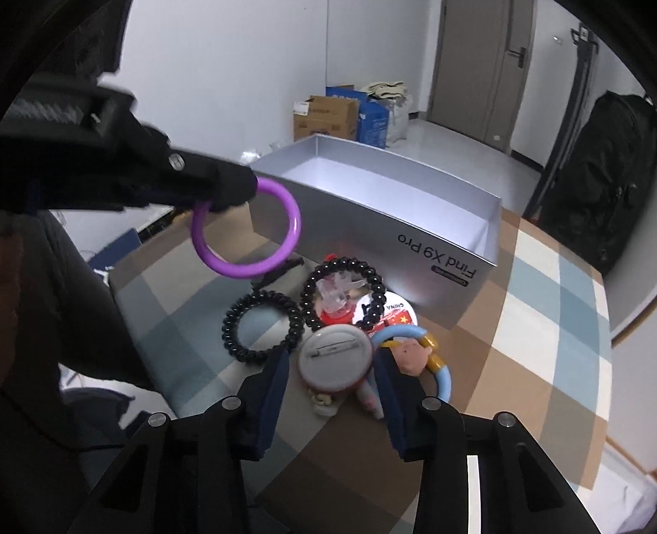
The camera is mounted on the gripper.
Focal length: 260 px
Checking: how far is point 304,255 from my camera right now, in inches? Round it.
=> 8 in
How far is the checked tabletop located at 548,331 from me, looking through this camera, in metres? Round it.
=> 0.15 m
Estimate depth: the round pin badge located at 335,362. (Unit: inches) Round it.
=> 5 in
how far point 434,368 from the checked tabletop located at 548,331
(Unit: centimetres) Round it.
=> 12 cm
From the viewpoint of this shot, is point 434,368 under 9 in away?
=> Yes
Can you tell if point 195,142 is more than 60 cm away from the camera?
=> Yes
